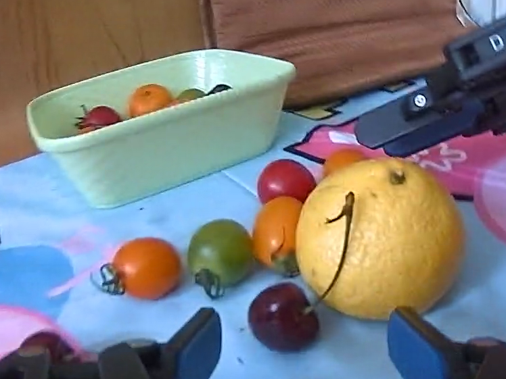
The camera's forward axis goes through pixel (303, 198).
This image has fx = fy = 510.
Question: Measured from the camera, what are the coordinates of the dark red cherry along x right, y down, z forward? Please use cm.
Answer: (-1.0, 4.1, 17.8)

